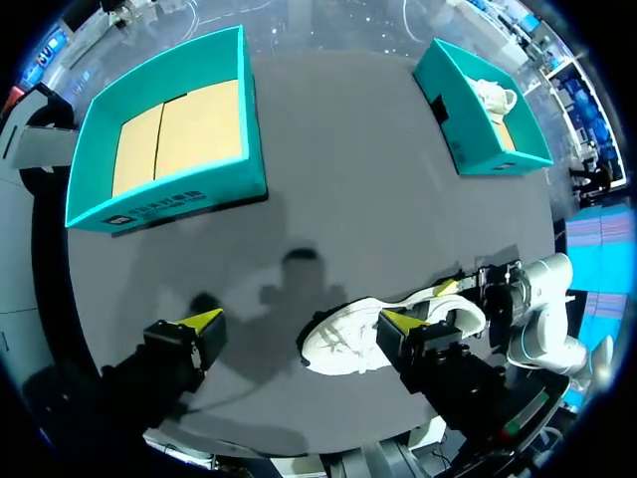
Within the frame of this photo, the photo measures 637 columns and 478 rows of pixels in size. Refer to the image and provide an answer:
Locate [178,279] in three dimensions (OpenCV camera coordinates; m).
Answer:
(-0.234, 0.072, 0.314)

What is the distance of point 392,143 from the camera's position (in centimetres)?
35.3

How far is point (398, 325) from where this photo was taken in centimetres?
8.3

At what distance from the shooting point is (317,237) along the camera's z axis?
33.4 cm

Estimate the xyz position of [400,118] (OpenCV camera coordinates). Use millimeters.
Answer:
(186, -250, 358)

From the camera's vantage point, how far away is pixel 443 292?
295mm

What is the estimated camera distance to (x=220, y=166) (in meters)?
0.19

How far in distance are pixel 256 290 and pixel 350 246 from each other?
16.8cm

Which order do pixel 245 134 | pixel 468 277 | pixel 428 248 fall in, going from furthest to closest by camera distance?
pixel 428 248 > pixel 468 277 > pixel 245 134

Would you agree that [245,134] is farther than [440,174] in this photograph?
No

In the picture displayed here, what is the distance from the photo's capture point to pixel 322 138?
344mm

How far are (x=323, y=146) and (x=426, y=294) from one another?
0.32m

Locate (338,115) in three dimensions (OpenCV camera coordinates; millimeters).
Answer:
(52, -234, 348)

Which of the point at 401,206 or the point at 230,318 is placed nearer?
the point at 230,318

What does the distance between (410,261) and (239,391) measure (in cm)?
40.5

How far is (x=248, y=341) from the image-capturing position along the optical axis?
1.040 feet

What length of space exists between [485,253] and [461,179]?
0.577ft

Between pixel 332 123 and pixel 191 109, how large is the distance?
293mm

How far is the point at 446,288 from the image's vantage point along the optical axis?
29.4 centimetres

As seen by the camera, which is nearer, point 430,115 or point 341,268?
point 341,268

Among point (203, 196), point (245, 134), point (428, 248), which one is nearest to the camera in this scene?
point (245, 134)

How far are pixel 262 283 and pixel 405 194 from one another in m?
0.29

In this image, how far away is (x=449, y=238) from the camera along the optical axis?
35.2cm
